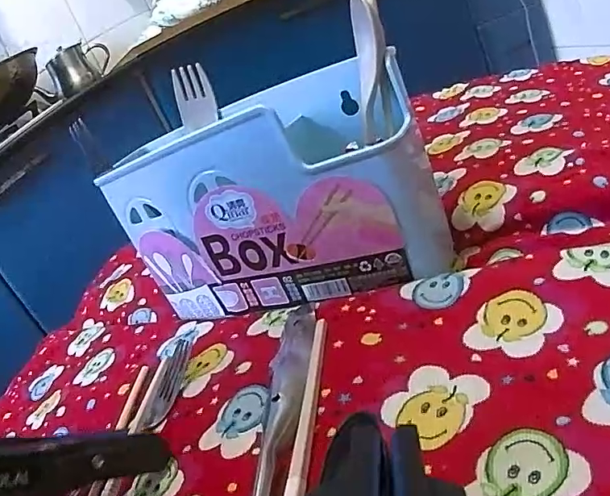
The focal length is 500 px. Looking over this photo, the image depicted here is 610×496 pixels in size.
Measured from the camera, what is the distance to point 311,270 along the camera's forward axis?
0.260 m

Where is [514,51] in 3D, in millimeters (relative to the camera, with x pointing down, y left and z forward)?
(-600, -588, 1283)

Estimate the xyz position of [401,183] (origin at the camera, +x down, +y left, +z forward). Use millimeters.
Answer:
(-30, -44, 226)

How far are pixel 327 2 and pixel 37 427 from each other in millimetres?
930

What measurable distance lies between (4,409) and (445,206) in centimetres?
38.3

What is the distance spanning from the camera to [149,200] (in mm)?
276

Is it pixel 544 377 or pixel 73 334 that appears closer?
pixel 544 377

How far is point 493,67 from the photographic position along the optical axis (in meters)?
1.248

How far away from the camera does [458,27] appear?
1.152 m

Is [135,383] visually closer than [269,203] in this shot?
No

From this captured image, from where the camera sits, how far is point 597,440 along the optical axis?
0.394 ft

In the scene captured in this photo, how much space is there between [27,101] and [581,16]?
1.524 meters

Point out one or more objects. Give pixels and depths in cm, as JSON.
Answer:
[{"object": "steel utensil", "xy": [282, 399], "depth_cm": 20.1}, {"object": "fork", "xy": [164, 384], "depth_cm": 25.9}]

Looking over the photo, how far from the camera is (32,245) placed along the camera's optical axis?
73.3 cm

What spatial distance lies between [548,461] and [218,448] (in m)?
0.135

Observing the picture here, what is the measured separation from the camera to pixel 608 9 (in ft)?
3.817

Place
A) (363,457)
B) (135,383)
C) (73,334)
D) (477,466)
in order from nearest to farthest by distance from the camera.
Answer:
(363,457)
(477,466)
(135,383)
(73,334)

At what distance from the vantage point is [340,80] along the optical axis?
262mm
